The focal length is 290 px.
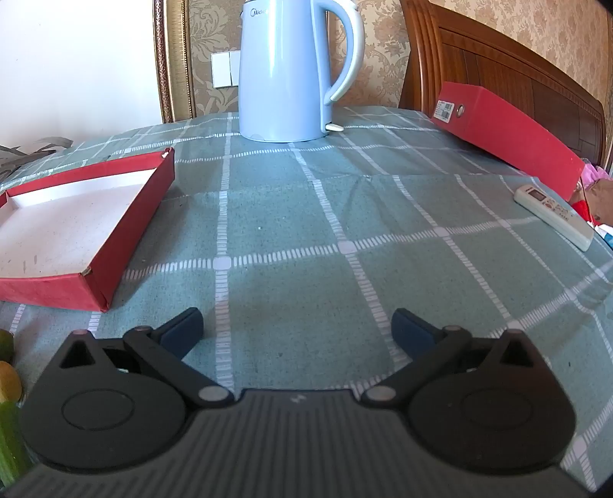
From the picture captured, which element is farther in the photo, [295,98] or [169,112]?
[169,112]

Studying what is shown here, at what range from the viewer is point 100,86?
0.560 metres

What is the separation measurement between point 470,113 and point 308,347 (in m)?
0.416

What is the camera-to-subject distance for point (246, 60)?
1.178 feet

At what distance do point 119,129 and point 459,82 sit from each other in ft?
3.220

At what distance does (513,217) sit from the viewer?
0.246 meters

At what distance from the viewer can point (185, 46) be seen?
504 millimetres

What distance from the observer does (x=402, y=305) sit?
16.3 cm

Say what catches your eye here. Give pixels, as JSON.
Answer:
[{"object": "remote", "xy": [553, 216]}]

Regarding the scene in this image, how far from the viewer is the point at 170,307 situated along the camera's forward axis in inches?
6.30

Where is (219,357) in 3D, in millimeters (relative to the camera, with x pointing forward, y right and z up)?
(136, -41, -59)

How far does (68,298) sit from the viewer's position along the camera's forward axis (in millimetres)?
138

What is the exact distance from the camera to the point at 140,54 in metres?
0.546

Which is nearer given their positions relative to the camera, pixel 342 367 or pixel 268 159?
pixel 342 367

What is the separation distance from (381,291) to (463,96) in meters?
0.401

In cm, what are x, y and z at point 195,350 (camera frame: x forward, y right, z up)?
(13.8, -5.5, -5.8)

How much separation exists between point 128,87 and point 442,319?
0.845 meters

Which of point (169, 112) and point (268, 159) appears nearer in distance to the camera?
point (268, 159)
